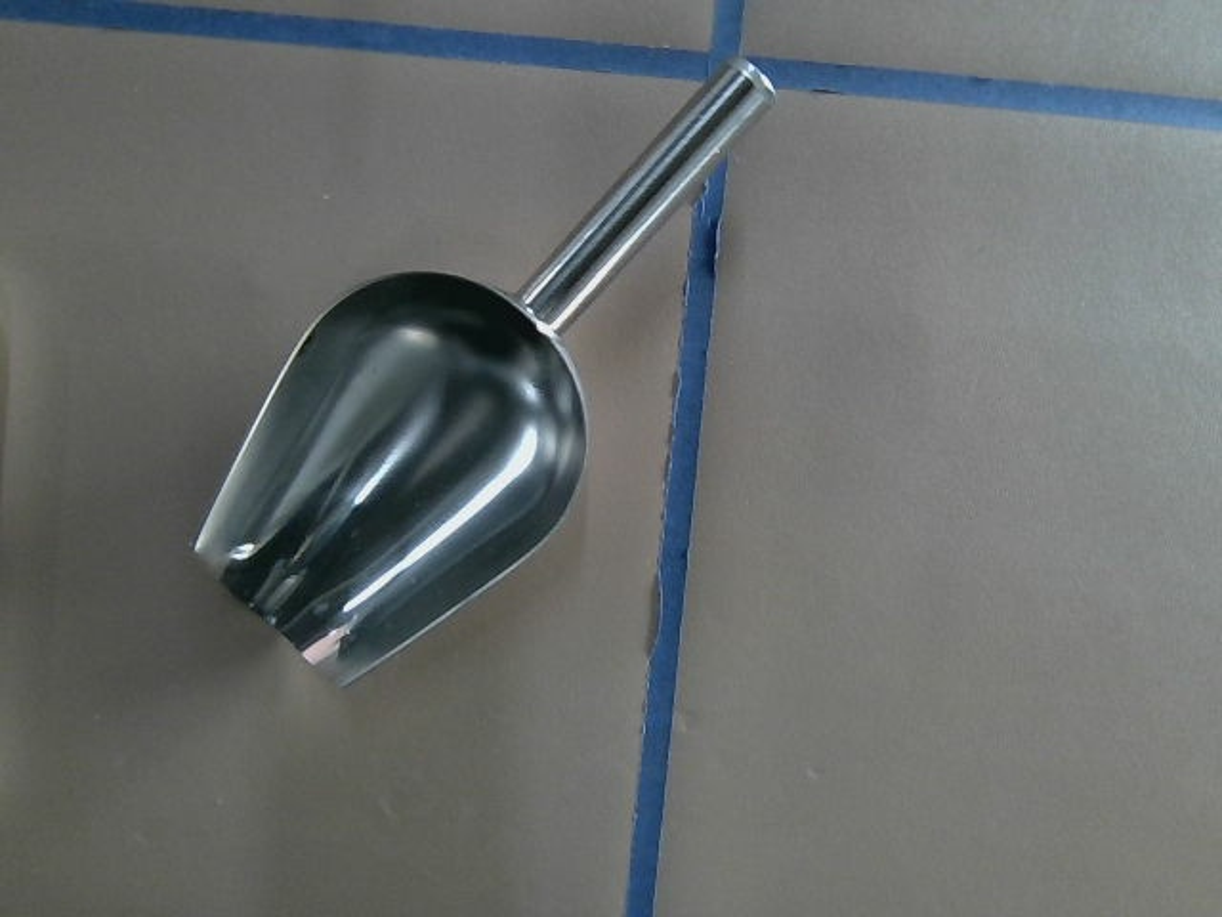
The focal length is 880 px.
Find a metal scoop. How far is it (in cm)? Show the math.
Pixel: (409, 463)
Opposite edges: (252, 609), (772, 88)
Size in pixels = √((772 − 252)² + (609 − 88)²) = 736 px
Actual size ≈ 23.5 cm
Depth = focal length × actual size / size in pixels = 880 × 23.5 / 736 = 28.1 cm
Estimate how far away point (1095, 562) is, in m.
0.311
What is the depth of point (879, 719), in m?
0.314
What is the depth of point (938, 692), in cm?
31.3
